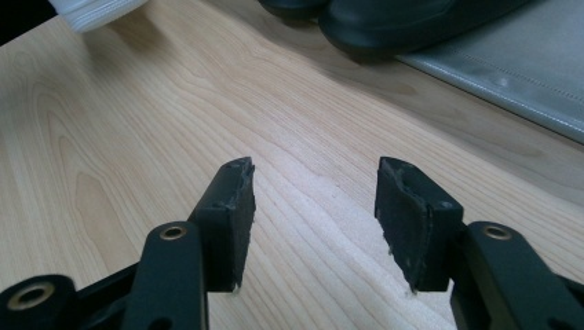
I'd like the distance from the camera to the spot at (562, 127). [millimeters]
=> 174
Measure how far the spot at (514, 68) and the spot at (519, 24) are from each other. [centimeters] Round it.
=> 5
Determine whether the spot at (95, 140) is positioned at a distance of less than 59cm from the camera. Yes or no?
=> Yes.
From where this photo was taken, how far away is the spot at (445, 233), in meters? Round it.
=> 0.07
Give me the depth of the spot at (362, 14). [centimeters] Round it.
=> 22
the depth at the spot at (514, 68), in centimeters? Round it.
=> 21
